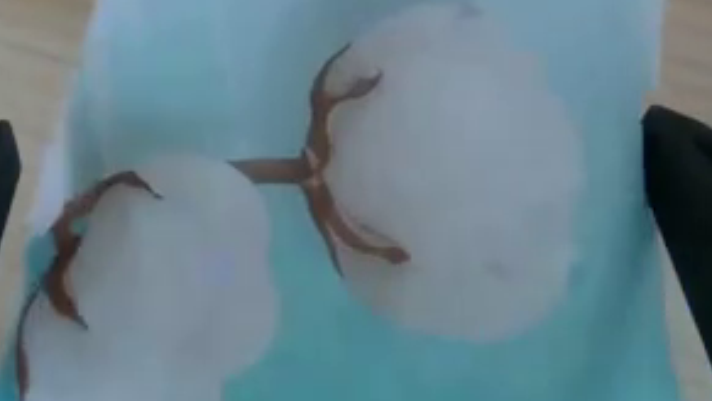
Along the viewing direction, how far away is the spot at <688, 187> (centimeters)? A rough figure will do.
The depth of the spot at <688, 187> is 11 cm.

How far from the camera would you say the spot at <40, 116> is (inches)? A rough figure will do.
From where the picture was taken, the spot at <40, 116> is about 8 in away.

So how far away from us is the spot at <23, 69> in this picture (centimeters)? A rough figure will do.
From the viewpoint of this photo, the spot at <23, 69> is 19 cm away.

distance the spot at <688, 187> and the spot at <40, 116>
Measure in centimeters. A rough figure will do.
The distance separating the spot at <688, 187> and the spot at <40, 116> is roughly 15 cm.

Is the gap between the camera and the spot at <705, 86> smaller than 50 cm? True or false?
True.

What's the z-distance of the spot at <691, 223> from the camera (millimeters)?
The spot at <691, 223> appears at a camera distance of 109 mm.

